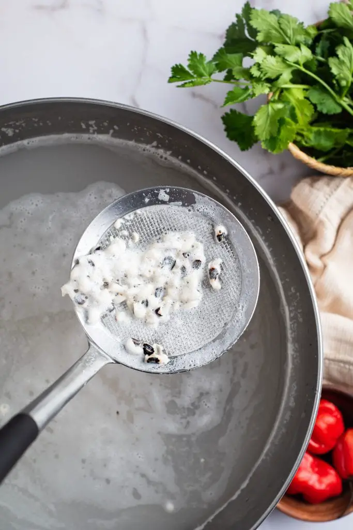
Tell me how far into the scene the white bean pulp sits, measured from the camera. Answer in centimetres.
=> 47.2 centimeters
